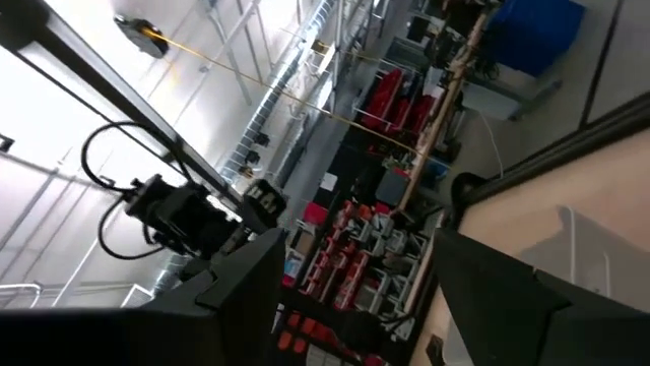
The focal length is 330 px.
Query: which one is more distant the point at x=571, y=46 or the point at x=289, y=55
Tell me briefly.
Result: Looks like the point at x=289, y=55.
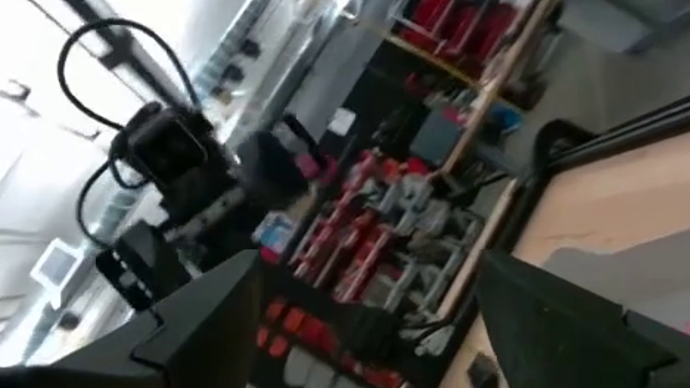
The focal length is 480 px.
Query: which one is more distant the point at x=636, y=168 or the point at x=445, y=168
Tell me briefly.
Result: Looks like the point at x=445, y=168.
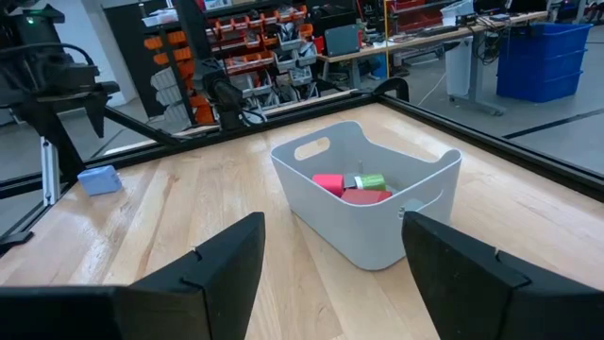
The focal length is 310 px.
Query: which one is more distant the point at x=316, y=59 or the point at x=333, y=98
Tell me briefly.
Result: Looks like the point at x=316, y=59.
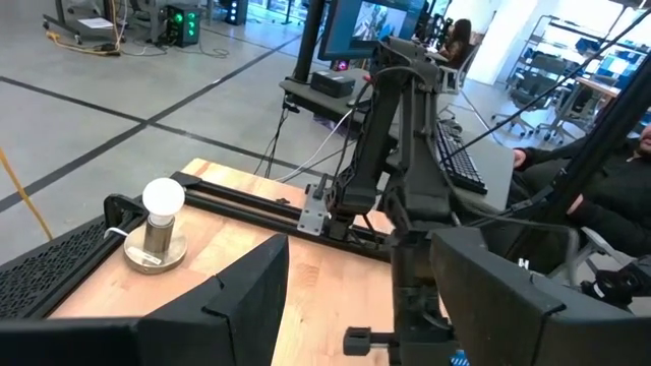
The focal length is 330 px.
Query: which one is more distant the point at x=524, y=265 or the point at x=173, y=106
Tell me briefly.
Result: Looks like the point at x=173, y=106.
